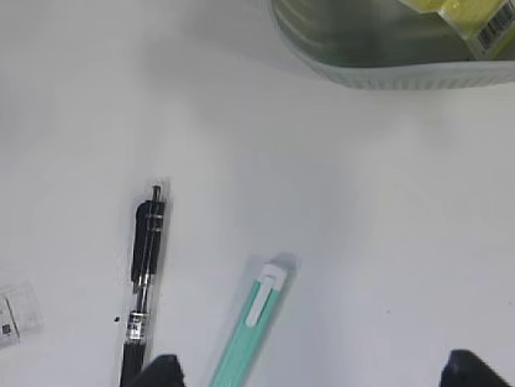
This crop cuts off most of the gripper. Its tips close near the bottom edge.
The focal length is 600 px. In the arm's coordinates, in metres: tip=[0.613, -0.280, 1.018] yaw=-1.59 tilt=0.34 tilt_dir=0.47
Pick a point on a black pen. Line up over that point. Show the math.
Black pen: pixel (151, 212)
Going straight down, the gripper lands at: (365, 239)
Error right in the picture ~ -0.122 m
Error up in the picture ~ 0.015 m
Picture right, in the arm's axes = (cos(yaw), sin(yaw)) = (cos(-1.59), sin(-1.59)) = (-0.019, -1.000)
Picture up, in the arm's axes = (-sin(yaw), cos(yaw)) = (1.000, -0.019)
Move = error right * picture right + error up * picture up = -0.122 * (-0.019, -1.000) + 0.015 * (1.000, -0.019) = (0.017, 0.122) m
Goal = tip + move = (0.613, -0.280) + (0.017, 0.122) = (0.630, -0.158) m
Distance to move = sqrt(0.017**2 + 0.122**2) = 0.123 m
Lined up to begin with (within 0.02 m)? 0.123 >= 0.02, so no
